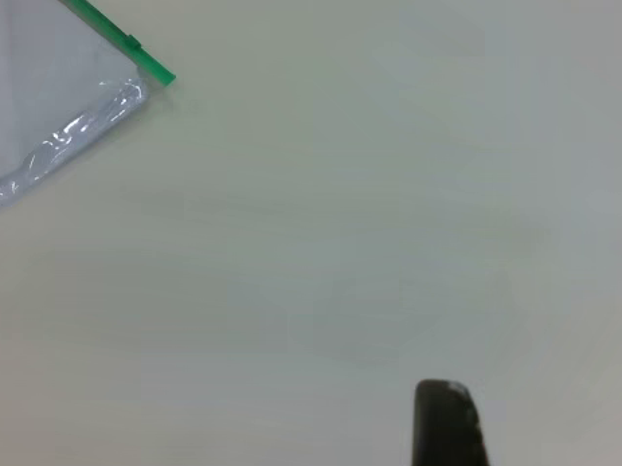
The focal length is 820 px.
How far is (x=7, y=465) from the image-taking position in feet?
1.460

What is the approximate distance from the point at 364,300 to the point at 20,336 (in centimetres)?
20.5

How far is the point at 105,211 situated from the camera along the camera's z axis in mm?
526

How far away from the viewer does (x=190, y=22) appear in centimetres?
60.8

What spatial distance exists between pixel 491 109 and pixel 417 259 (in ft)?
0.450

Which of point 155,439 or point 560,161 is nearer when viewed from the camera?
point 155,439

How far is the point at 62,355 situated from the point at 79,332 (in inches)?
0.64

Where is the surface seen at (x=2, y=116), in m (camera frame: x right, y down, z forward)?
(-0.210, -0.080, 0.557)

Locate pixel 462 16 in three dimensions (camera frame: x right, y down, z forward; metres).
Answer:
(0.116, -0.166, 0.626)

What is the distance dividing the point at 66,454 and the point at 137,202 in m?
0.164

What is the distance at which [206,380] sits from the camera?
1.558 feet

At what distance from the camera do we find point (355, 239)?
52.7 centimetres

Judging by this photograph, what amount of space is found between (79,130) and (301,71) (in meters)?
0.162

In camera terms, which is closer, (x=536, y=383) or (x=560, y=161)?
(x=536, y=383)

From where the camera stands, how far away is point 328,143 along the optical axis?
561 mm

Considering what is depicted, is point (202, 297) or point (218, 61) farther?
point (218, 61)

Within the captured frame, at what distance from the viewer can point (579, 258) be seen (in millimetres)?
532

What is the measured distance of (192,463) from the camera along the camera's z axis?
1.481 feet

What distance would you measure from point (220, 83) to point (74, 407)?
0.808 ft

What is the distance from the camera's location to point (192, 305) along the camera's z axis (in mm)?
498

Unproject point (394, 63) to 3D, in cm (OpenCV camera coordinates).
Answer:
(6.1, -12.5, 60.0)
